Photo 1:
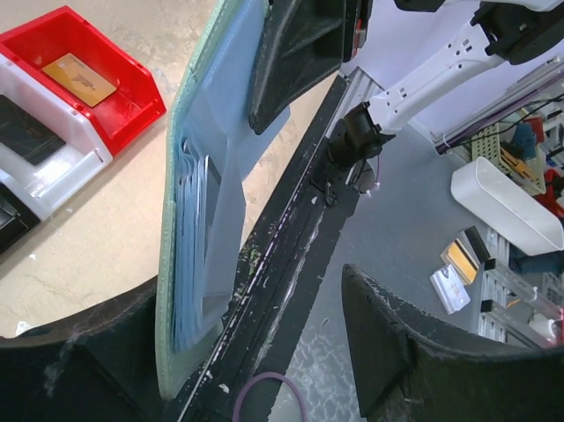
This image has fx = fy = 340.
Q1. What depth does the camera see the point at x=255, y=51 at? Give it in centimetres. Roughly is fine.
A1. 15

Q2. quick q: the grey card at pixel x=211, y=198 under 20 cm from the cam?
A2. Yes.

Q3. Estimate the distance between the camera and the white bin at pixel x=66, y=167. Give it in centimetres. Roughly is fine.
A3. 47

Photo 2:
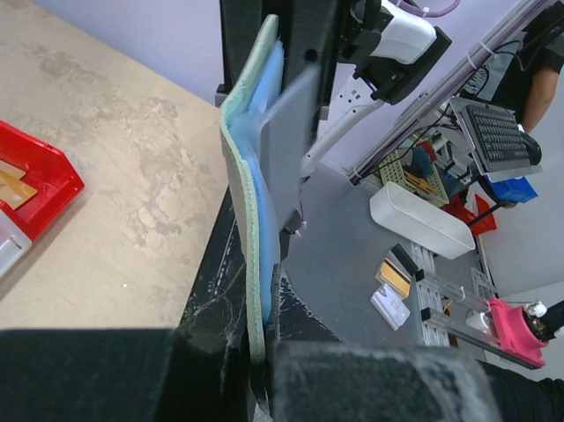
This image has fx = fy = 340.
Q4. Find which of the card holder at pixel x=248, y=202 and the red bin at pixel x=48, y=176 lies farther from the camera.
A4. red bin

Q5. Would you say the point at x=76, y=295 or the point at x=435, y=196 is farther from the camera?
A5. point at x=435, y=196

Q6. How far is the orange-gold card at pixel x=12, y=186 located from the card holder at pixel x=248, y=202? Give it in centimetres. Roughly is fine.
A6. 57

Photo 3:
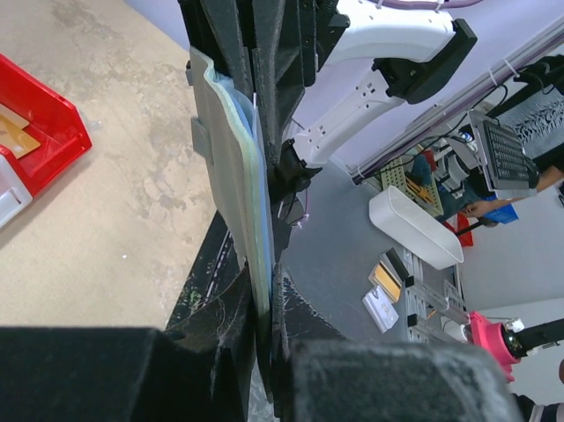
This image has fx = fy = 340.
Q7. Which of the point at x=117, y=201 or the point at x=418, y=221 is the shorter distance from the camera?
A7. point at x=117, y=201

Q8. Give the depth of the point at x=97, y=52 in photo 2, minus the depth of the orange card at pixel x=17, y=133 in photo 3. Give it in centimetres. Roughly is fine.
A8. 29

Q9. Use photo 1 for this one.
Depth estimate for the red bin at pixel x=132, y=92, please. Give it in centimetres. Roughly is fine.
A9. 53

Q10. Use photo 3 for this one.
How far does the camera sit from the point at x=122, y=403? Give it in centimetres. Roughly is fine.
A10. 3

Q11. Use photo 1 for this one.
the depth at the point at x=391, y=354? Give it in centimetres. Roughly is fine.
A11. 8

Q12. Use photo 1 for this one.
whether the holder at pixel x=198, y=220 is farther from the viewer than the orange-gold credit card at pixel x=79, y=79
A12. No.

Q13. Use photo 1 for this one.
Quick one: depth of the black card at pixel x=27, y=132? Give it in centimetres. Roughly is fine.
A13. 46

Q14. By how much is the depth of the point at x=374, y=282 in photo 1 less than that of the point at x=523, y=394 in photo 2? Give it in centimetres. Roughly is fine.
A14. 75

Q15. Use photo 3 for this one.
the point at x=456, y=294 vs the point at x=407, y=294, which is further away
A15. point at x=456, y=294

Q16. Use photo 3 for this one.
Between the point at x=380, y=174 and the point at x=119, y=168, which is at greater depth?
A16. point at x=380, y=174

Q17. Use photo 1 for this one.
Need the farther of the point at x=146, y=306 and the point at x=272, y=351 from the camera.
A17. point at x=272, y=351

